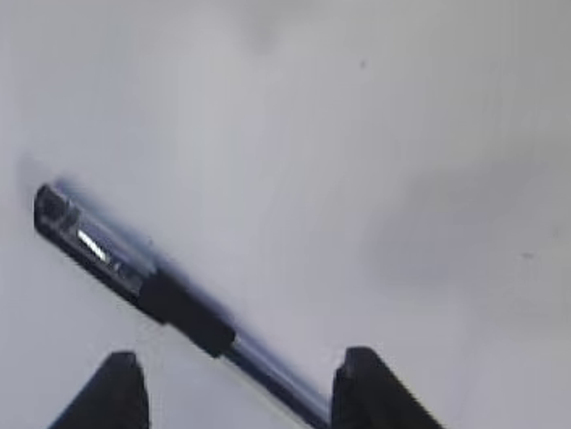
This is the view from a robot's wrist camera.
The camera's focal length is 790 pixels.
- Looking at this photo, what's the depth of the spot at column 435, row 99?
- The z-distance from the camera to the spot at column 435, row 99 is 22.5 centimetres.
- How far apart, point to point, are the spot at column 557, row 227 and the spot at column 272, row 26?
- distance from the spot at column 557, row 227 to the spot at column 272, row 26 is roughly 10.4 centimetres
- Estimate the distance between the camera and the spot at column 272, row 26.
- The spot at column 272, row 26 lies at roughly 21.2 centimetres from the camera.
